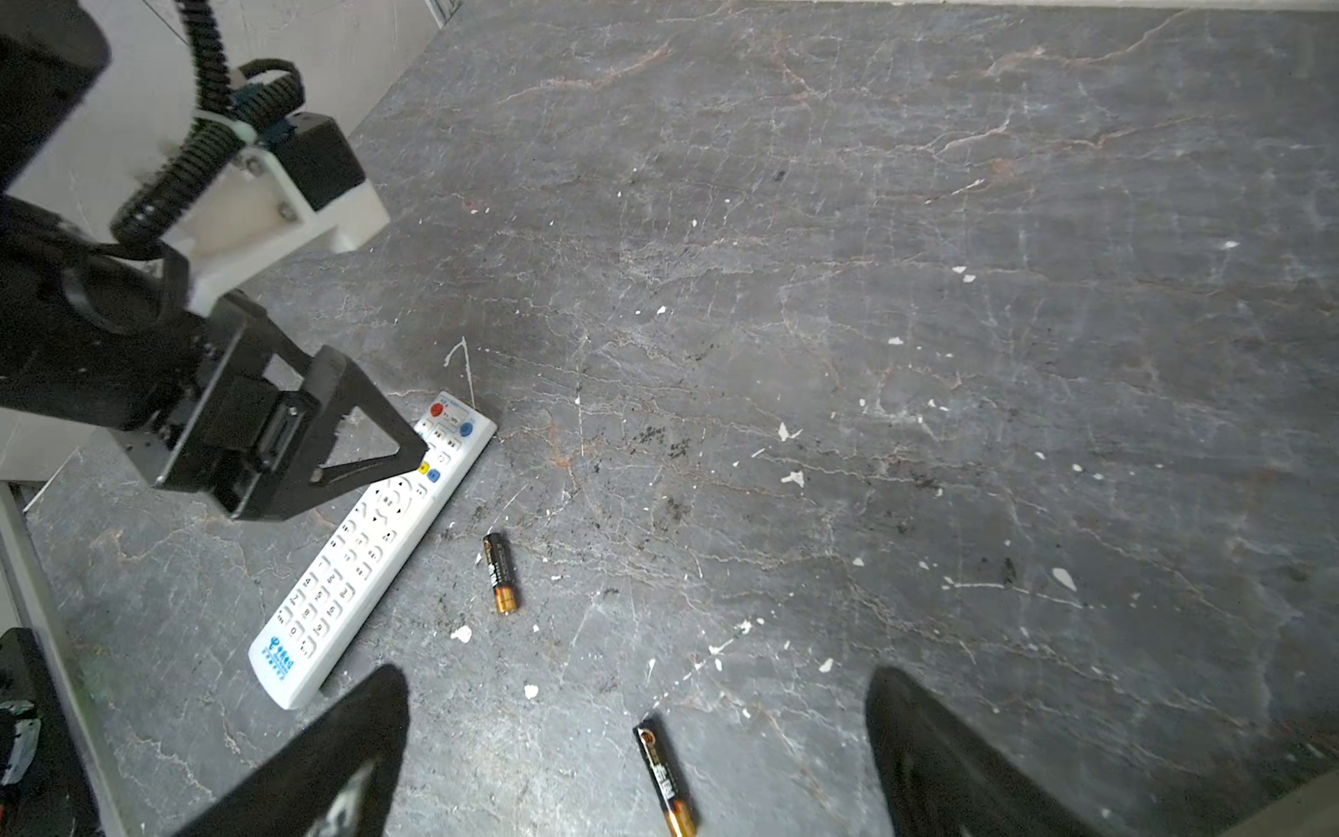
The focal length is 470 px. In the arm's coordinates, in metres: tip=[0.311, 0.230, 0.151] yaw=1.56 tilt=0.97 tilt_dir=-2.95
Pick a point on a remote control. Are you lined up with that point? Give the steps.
Remote control: pixel (295, 652)
Where the gripper would land if lowered vertically: (723, 681)
Error right in the picture: about -0.243 m
Error up in the picture: about 0.015 m
Picture right, in the arm's axes = (cos(yaw), sin(yaw)) = (cos(1.56), sin(1.56)) = (0.011, 1.000)
Picture up, in the arm's axes = (-sin(yaw), cos(yaw)) = (-1.000, 0.011)
Move = error right * picture right + error up * picture up = -0.243 * (0.011, 1.000) + 0.015 * (-1.000, 0.011) = (-0.018, -0.243) m
Goal = tip + move = (0.311, 0.230) + (-0.018, -0.243) = (0.293, -0.013) m
Length of the move = sqrt((-0.018)^2 + (-0.243)^2) = 0.244 m
Lined up (within 0.02 m)? 0.244 >= 0.02, so no
